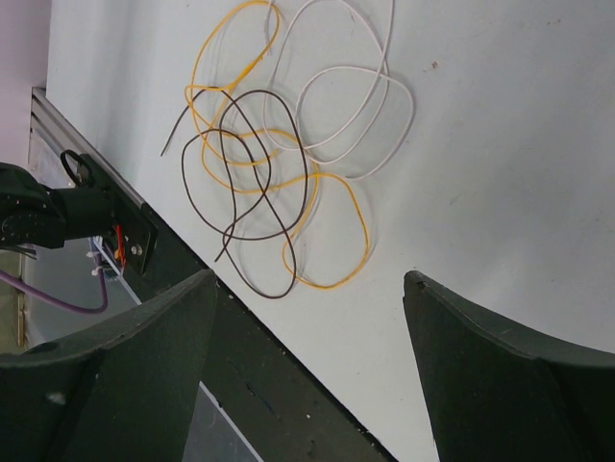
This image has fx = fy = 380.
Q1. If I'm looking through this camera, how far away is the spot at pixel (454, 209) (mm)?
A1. about 228 millimeters

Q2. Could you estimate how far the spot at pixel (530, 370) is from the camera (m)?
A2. about 0.063 meters

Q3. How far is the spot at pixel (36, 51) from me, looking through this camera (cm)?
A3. about 59.1 centimeters

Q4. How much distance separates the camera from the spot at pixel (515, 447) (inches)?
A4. about 2.8 inches

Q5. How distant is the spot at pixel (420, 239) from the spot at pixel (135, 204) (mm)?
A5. about 358 millimeters

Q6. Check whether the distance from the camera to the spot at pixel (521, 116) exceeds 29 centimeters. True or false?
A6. false

